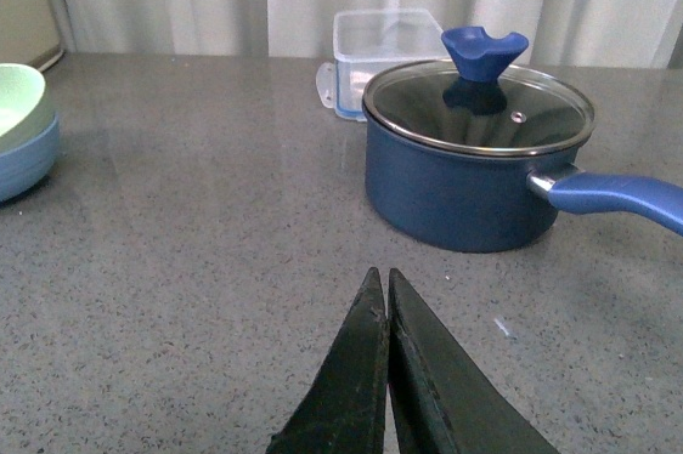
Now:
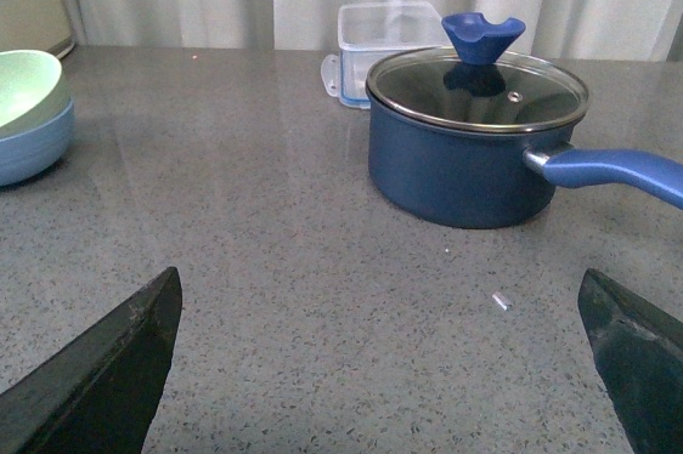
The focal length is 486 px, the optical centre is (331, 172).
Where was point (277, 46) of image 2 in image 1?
[271, 53]
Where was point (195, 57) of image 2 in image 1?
[186, 65]
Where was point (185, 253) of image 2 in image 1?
[174, 281]
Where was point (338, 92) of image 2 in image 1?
[334, 104]
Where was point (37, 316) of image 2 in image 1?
[15, 353]
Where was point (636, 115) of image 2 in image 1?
[639, 127]
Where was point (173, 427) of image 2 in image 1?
out of view
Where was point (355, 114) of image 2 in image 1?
[351, 127]
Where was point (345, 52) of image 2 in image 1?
[341, 63]
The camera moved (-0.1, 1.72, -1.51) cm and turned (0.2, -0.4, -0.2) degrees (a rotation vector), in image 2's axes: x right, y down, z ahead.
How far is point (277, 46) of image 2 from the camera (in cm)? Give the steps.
Same point in image 1: (271, 53)
Lens distortion: small
Without the rotation = (271, 53) rotated by (-0.2, 0.4, 0.2) degrees = (275, 55)
Shift in y = 55 − 46 = 9 px, too small to triangulate
Depth by eye ≈ 74.9 cm
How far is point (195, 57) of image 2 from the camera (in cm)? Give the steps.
Same point in image 1: (186, 65)
Lens distortion: small
Without the rotation = (186, 65) rotated by (-0.2, 0.4, 0.2) degrees = (190, 66)
Shift in y = 66 − 57 = 9 px, too small to triangulate
Depth by eye ≈ 71.7 cm
